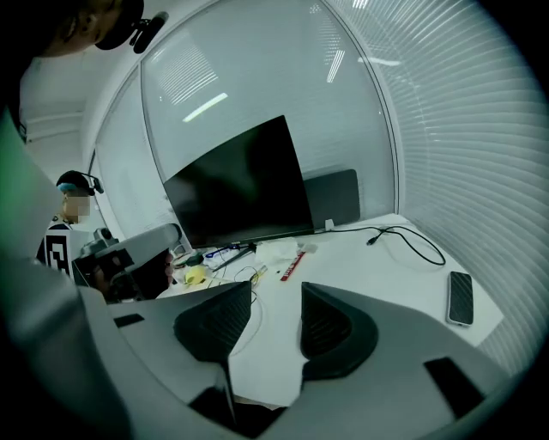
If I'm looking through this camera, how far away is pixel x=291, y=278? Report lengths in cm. It's about 39.7 cm away.
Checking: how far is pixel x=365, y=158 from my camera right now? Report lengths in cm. Maybe 47.3 cm.
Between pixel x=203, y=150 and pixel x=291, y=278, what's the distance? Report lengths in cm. ~70.3 cm
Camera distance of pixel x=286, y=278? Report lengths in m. I'd say 0.403 m.
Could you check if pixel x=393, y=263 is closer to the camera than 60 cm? Yes
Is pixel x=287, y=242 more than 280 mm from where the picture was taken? Yes
